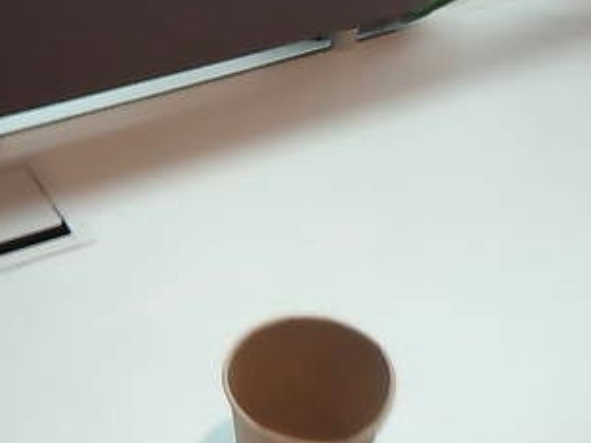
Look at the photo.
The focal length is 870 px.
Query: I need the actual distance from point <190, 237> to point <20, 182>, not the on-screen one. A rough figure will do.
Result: roughly 14 centimetres
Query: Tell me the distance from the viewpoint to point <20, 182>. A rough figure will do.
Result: roughly 62 centimetres
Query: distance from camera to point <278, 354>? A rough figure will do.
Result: roughly 40 centimetres
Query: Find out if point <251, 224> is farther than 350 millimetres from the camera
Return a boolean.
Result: true
